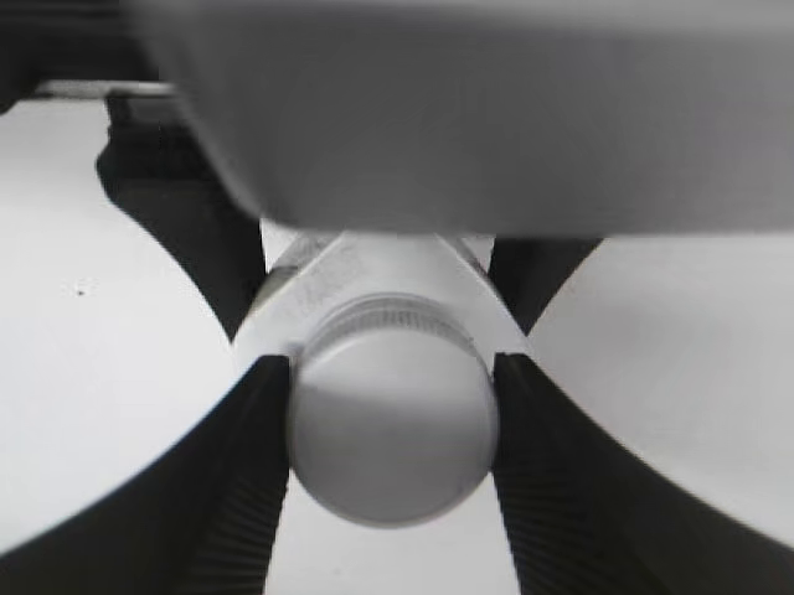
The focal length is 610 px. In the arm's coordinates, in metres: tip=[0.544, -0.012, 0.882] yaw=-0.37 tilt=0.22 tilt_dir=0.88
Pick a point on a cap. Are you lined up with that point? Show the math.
Cap: pixel (391, 428)
Spot straight below the gripper: (394, 402)
Error right in the image ≈ -0.002 m
Error up in the image ≈ 0.002 m
Image right, in the arm's axes = (cos(yaw), sin(yaw)) = (cos(-0.37), sin(-0.37)) = (0.932, -0.362)
Image up, in the arm's axes = (-sin(yaw), cos(yaw)) = (0.362, 0.932)
Move = error right · image right + error up · image up = -0.002 · (0.932, -0.362) + 0.002 · (0.362, 0.932) = (-0.001, 0.003) m
New position = tip + move = (0.544, -0.012) + (-0.001, 0.003) = (0.543, -0.009) m
Length of the move = √((-0.001)² + 0.003²) = 0.003 m
Lined up (within 0.02 m)? 0.003 < 0.02, so yes
